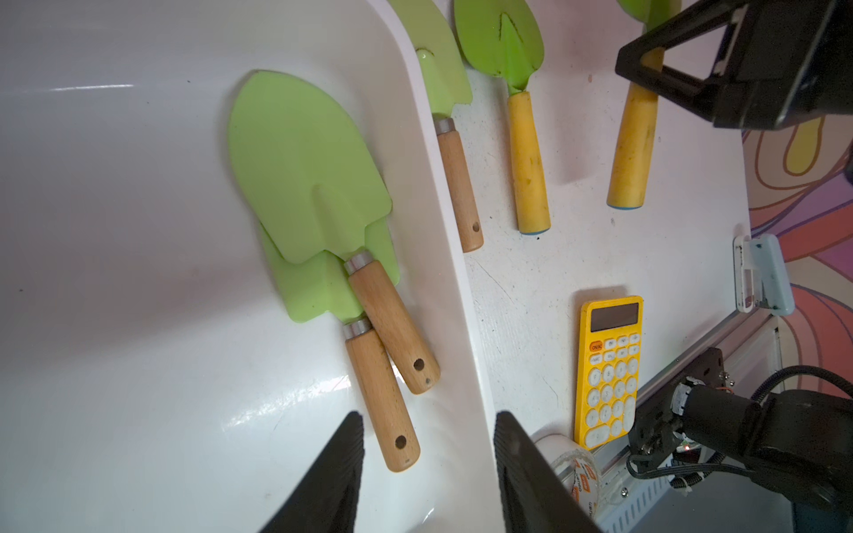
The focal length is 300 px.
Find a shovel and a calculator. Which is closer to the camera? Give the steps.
Shovel: at (496, 25), depth: about 21.9 cm
Calculator: at (611, 319), depth: about 28.4 cm
Comparison: 21.9 < 28.4
Answer: shovel
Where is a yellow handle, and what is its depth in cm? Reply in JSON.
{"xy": [528, 174], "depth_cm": 22.8}
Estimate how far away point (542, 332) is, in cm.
26.9
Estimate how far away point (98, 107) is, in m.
0.138
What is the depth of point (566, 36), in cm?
27.1
